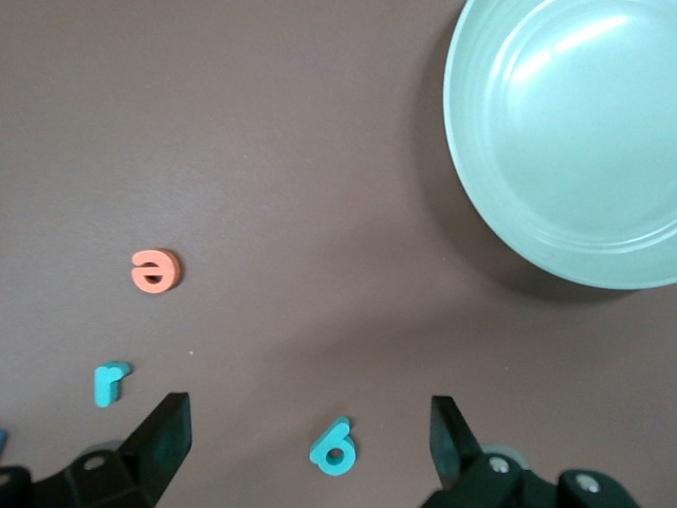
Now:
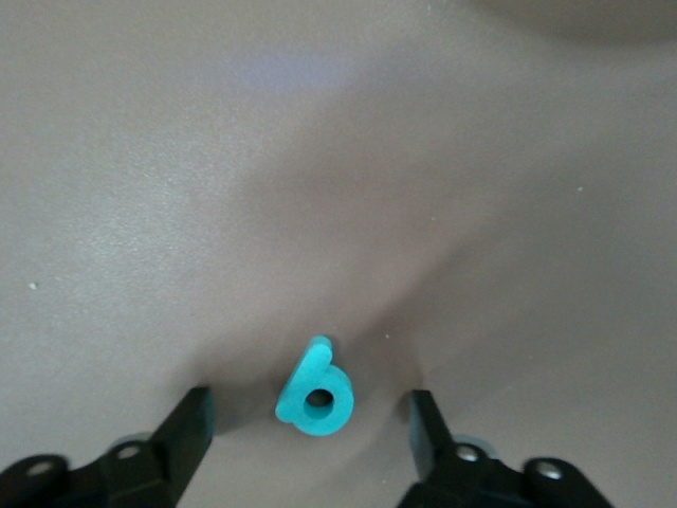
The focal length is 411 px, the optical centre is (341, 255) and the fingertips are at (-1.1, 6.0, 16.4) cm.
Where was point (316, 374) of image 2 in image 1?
[337, 439]
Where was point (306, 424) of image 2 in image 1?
[325, 467]
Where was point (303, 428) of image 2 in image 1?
[323, 468]
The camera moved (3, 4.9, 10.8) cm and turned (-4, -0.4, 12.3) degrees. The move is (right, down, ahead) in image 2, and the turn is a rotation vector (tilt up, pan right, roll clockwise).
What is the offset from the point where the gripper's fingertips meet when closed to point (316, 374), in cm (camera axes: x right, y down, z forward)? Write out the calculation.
Same point in image 1: (337, 439)
Lens distortion: small
Corrected for the turn = (337, 439) rotated by (4, 0.4, -12.3) degrees = (375, 402)
Shift in x = 375 − 316 = 59 px
Pixels from centre = 375 − 341 = 34 px
Depth = (focal length × move right − pixels from centre × move ahead) ÷ shift = (411 × 3 − 34 × 10.8) ÷ 59 = (1233 − 367.2) ÷ 59 = 865.8 ÷ 59 = 14.7 cm
Right of the camera = (x − centre x) × depth ÷ focal length = (316 − 341) × 14.7 ÷ 411 = -0.9 cm
Down from the camera = (y − centre y) × depth ÷ focal length = (374 − 255) × 14.7 ÷ 411 = 4.3 cm
From the fingertips = (right, down, depth) − fingertips = (-0.9, 4.3, 14.7) − (-1.1, 6.0, 16.4) = (0.2, -1.7, -1.7) cm
Would the fingertips close on that exact spot? no
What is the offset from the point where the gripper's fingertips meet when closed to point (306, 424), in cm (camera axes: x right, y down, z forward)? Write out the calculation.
Same point in image 1: (325, 467)
Lens distortion: small
Corrected for the turn = (325, 467) rotated by (4, 0.4, -12.3) degrees = (369, 430)
Shift in x = 369 − 306 = 63 px
Pixels from centre = 369 − 341 = 28 px
Depth = (focal length × move right − pixels from centre × move ahead) ÷ shift = (411 × 3 − 28 × 10.8) ÷ 63 = (1233 − 302.4) ÷ 63 = 930.6 ÷ 63 = 14.8 cm
Right of the camera = (x − centre x) × depth ÷ focal length = (306 − 341) × 14.8 ÷ 411 = -1.3 cm
Down from the camera = (y − centre y) × depth ÷ focal length = (424 − 255) × 14.8 ÷ 411 = 6.1 cm
From the fingertips = (right, down, depth) − fingertips = (-1.3, 6.1, 14.8) − (-1.1, 6.0, 16.4) = (-0.2, 0.1, -1.6) cm
Would the fingertips close on that exact spot? yes
